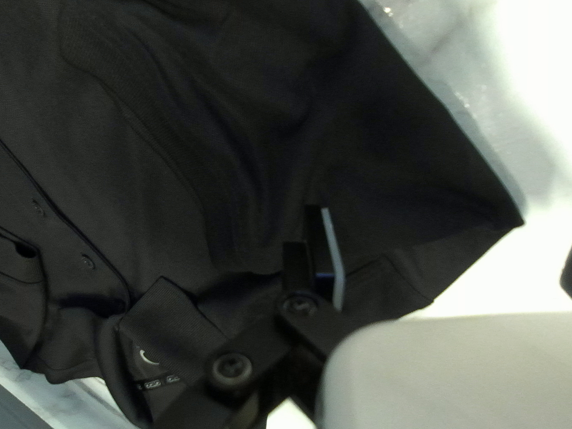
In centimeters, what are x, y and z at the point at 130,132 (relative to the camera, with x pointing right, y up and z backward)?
(-8.3, 4.4, -22.5)

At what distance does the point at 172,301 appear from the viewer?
0.279 meters

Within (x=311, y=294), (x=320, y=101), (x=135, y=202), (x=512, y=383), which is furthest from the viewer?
(x=135, y=202)

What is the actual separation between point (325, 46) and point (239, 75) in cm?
3.9

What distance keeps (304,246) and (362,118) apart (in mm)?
79

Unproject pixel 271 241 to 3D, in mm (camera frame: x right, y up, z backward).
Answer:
(-8, -14, -221)

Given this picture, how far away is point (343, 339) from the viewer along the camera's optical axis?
0.269 feet

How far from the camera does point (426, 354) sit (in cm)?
7.1

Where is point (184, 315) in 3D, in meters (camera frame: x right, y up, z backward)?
(-0.066, -0.066, -0.275)

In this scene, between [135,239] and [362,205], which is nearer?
[362,205]

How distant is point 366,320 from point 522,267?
0.266ft

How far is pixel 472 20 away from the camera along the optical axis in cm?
14.8

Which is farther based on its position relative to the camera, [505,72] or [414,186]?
[414,186]

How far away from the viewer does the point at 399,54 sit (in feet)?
0.524

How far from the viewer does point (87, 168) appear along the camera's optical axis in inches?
9.91

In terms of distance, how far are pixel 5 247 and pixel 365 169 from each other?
0.290 meters

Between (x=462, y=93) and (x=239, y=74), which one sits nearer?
(x=462, y=93)

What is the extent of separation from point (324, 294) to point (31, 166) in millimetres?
238

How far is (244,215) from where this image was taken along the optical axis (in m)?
0.220

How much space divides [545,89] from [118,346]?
0.320 meters

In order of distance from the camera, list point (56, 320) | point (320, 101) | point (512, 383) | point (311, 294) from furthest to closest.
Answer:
point (56, 320) > point (320, 101) > point (311, 294) > point (512, 383)

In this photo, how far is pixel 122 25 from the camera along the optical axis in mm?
188

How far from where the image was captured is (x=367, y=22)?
0.511ft
